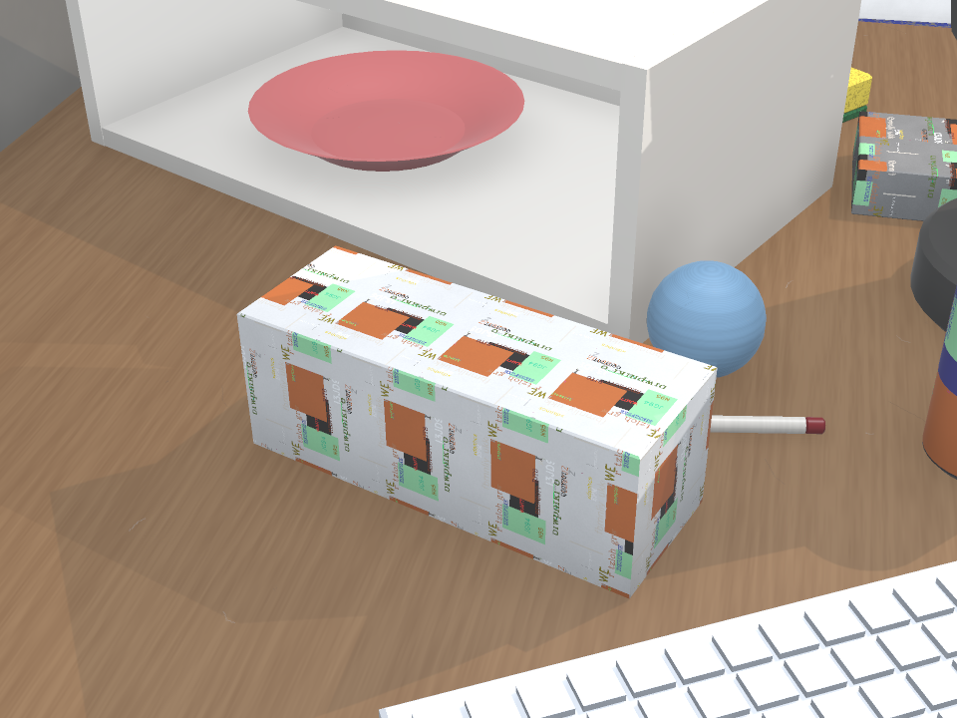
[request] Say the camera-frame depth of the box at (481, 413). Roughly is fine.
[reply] 52 cm
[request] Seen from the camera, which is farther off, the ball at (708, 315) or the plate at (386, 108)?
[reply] the plate
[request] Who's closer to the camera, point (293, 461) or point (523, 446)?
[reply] point (523, 446)
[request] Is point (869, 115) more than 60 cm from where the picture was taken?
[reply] yes
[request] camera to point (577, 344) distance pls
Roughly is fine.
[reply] 55 cm
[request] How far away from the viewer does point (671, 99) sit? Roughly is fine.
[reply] 61 cm
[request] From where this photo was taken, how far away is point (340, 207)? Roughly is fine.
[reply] 77 cm
